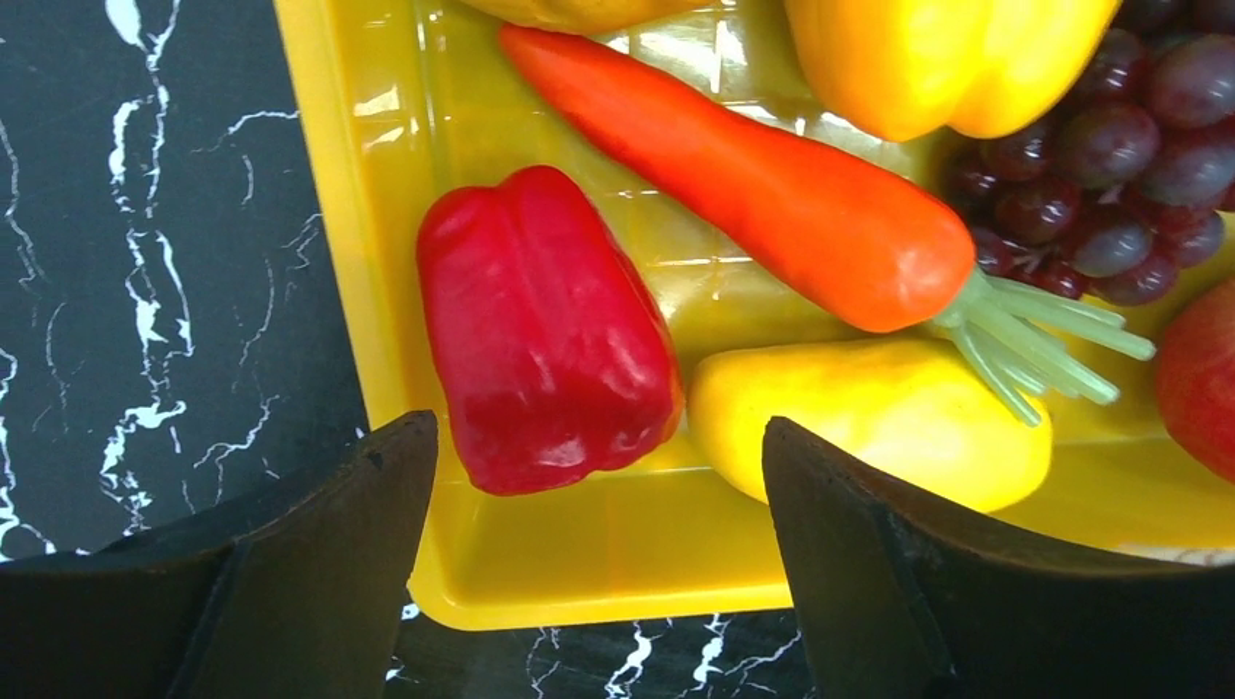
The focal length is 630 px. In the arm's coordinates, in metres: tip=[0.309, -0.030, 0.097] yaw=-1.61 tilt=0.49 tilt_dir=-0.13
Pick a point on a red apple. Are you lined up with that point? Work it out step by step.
Red apple: at (1194, 379)
Where the gripper would land: (594, 410)
Error right in the image: about 0.194 m
Error up in the image: about -0.009 m, ignoring height (the point only appears above the landing spot because of the viewpoint)
Image right, in the arm's axes = (cos(yaw), sin(yaw)) = (cos(-1.61), sin(-1.61)) = (-0.039, -0.999)
Image up, in the arm's axes = (-sin(yaw), cos(yaw)) = (0.999, -0.039)
Move = error right * image right + error up * image up = 0.194 * (-0.039, -0.999) + (-0.009) * (0.999, -0.039) = (-0.017, -0.193) m
New position = tip + move = (0.309, -0.030) + (-0.017, -0.193) = (0.292, -0.223) m
Distance to move = sqrt((-0.017)^2 + (-0.193)^2) = 0.194 m
Lined up (within 0.02 m)? 0.194 >= 0.02, so no
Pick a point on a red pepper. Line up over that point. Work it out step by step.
Red pepper: at (555, 364)
Where the gripper would land: (594, 410)
Error right in the image: about -0.009 m
Error up in the image: about 0.011 m
Image right, in the arm's axes = (cos(yaw), sin(yaw)) = (cos(-1.61), sin(-1.61)) = (-0.039, -0.999)
Image up, in the arm's axes = (-sin(yaw), cos(yaw)) = (0.999, -0.039)
Move = error right * image right + error up * image up = -0.009 * (-0.039, -0.999) + 0.011 * (0.999, -0.039) = (0.011, 0.009) m
New position = tip + move = (0.309, -0.030) + (0.011, 0.009) = (0.320, -0.021) m
Distance to move = sqrt(0.011^2 + 0.009^2) = 0.014 m
Lined up before the move (within 0.02 m)? 0.014 < 0.02, so yes
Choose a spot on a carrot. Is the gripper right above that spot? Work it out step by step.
Carrot: at (829, 219)
Where the gripper would land: (594, 410)
Error right in the image: about 0.062 m
Error up in the image: about 0.043 m
Image right, in the arm's axes = (cos(yaw), sin(yaw)) = (cos(-1.61), sin(-1.61)) = (-0.039, -0.999)
Image up, in the arm's axes = (-sin(yaw), cos(yaw)) = (0.999, -0.039)
Move = error right * image right + error up * image up = 0.062 * (-0.039, -0.999) + 0.043 * (0.999, -0.039) = (0.041, -0.064) m
New position = tip + move = (0.309, -0.030) + (0.041, -0.064) = (0.350, -0.094) m
Distance to move = sqrt(0.041^2 + (-0.064)^2) = 0.076 m
Lined up (within 0.02 m)? 0.076 >= 0.02, so no
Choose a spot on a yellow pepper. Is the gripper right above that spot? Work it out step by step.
Yellow pepper: at (919, 66)
Where the gripper would land: (594, 410)
Error right in the image: about 0.073 m
Error up in the image: about 0.080 m
Image right, in the arm's axes = (cos(yaw), sin(yaw)) = (cos(-1.61), sin(-1.61)) = (-0.039, -0.999)
Image up, in the arm's axes = (-sin(yaw), cos(yaw)) = (0.999, -0.039)
Move = error right * image right + error up * image up = 0.073 * (-0.039, -0.999) + 0.080 * (0.999, -0.039) = (0.077, -0.076) m
New position = tip + move = (0.309, -0.030) + (0.077, -0.076) = (0.386, -0.106) m
Distance to move = sqrt(0.077^2 + (-0.076)^2) = 0.108 m
Lined up (within 0.02 m)? 0.108 >= 0.02, so no
